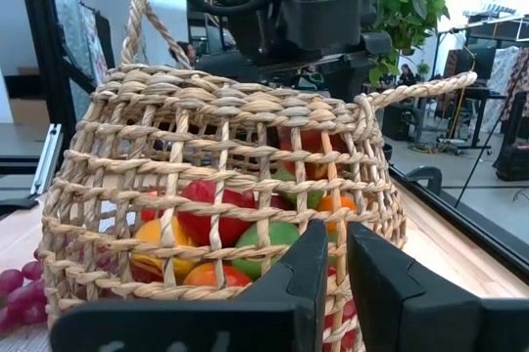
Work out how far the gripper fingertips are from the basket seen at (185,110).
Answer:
5.2 inches
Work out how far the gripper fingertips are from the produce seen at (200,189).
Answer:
4.2 inches
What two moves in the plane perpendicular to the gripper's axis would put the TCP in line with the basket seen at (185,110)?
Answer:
left 3.4 inches and up 1.0 inches
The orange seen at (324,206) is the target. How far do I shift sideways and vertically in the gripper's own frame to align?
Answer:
left 0.1 inches and down 1.4 inches
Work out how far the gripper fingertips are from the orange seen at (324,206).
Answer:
3.8 inches
